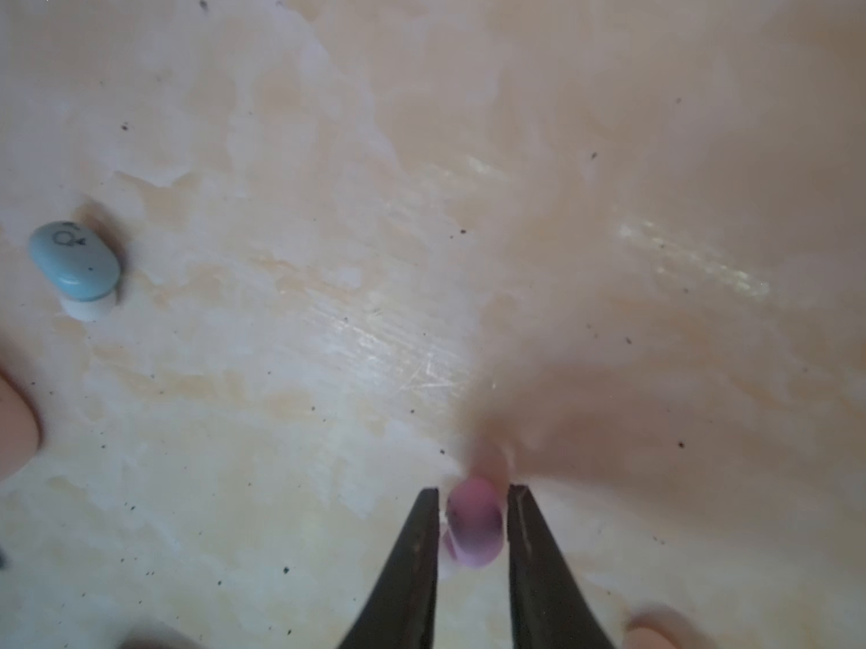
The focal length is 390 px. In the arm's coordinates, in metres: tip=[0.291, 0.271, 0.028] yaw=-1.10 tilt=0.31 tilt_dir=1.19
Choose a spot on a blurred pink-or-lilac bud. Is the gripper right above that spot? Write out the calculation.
Blurred pink-or-lilac bud: pixel (473, 523)
Going straight down, the gripper lands at: (472, 507)
Gap right in the picture ≈ 0.000 m
Gap up in the picture ≈ -0.002 m
Picture right, in the arm's axes = (cos(yaw), sin(yaw)) = (cos(-1.10), sin(-1.10)) = (0.454, -0.891)
Picture up, in the arm's axes = (-sin(yaw), cos(yaw)) = (0.891, 0.454)
Move = gap right × picture right + gap up × picture up = 0.000 × (0.454, -0.891) + (-0.002) × (0.891, 0.454) = (-0.002, -0.001) m
Target = tip + move = (0.291, 0.271) + (-0.002, -0.001) = (0.289, 0.270) m
Length of the move = √((-0.002)² + (-0.001)²) = 0.002 m
Lined up (within 0.02 m)? 0.002 < 0.02, so yes
